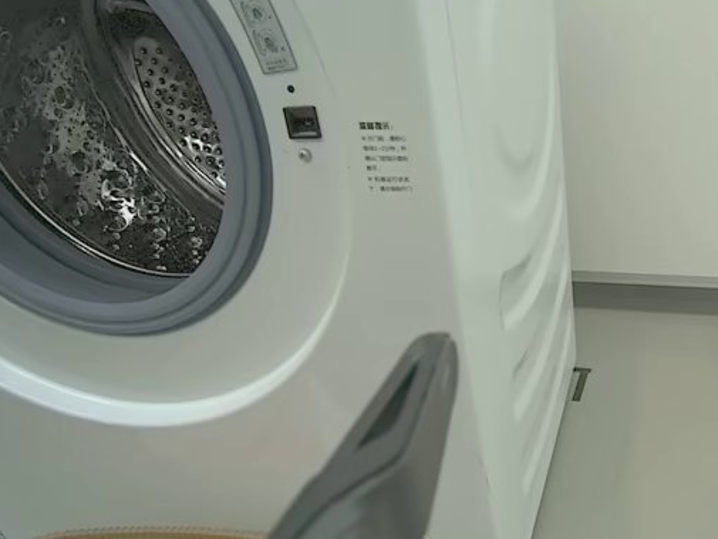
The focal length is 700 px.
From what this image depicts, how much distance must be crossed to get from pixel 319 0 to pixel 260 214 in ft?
0.515

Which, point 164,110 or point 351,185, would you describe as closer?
point 351,185

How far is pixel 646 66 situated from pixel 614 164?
143mm

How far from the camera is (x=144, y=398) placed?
0.631m

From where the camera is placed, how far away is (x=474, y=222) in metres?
0.480

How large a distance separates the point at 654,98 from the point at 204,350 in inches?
25.48

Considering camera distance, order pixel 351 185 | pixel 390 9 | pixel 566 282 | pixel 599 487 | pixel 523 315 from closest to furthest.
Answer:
pixel 390 9 → pixel 351 185 → pixel 523 315 → pixel 599 487 → pixel 566 282

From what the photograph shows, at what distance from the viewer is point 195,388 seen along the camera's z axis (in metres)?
0.606

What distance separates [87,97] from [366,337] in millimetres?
524

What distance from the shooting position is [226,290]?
0.548 m

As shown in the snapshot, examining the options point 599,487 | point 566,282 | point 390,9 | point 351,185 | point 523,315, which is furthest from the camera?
point 566,282

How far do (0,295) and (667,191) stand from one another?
766 millimetres

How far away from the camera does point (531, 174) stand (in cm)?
63.8

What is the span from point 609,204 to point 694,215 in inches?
4.91

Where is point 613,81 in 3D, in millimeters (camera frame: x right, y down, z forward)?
(332, -253, 892)

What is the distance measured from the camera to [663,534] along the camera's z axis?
2.119 ft

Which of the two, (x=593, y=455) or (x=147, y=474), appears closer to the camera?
(x=147, y=474)

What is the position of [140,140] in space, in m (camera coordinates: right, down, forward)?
(-0.243, -0.149, 0.912)

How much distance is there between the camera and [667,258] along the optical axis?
3.186 feet

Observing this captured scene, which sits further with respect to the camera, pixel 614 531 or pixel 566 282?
pixel 566 282

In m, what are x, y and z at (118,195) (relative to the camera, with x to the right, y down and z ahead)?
(-0.251, -0.079, 0.860)

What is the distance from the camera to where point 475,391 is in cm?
49.4

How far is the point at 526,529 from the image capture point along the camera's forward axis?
0.643m
